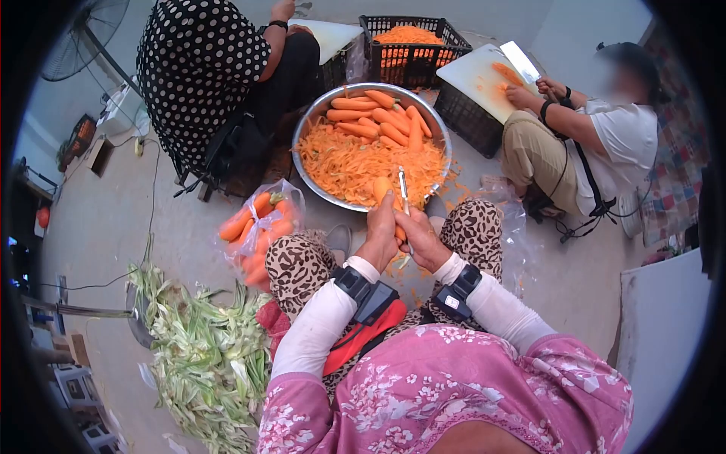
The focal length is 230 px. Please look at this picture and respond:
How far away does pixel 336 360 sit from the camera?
333 millimetres

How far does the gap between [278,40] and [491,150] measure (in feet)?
3.07

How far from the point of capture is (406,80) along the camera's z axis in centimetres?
95.6

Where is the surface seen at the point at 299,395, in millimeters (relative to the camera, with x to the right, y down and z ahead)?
(-74, 199, 204)

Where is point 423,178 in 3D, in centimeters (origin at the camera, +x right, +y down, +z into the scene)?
(18.6, -13.6, 71.2)

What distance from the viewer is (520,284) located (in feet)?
2.44

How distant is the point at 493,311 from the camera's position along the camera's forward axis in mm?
312

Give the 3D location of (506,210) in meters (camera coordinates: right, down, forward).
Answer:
(0.527, -0.041, 0.751)

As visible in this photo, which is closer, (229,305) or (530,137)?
(530,137)

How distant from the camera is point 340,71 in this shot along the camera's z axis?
973 mm

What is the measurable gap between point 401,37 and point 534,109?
0.67 metres

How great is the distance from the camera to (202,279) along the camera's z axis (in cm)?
74.0

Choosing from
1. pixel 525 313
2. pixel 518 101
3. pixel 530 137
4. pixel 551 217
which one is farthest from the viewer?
pixel 551 217

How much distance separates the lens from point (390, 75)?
3.026 feet

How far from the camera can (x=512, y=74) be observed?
73.6cm

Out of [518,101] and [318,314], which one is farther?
[518,101]

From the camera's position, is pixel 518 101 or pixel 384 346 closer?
pixel 384 346

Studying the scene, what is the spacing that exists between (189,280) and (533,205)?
4.916 ft

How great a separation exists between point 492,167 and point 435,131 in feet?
1.07

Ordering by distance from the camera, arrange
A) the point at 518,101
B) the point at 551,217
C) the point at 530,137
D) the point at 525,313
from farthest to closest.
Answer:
the point at 551,217 → the point at 518,101 → the point at 530,137 → the point at 525,313

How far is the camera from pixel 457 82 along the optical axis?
0.72m

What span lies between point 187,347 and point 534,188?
1.52m

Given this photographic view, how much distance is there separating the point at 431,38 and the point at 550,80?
0.60 m
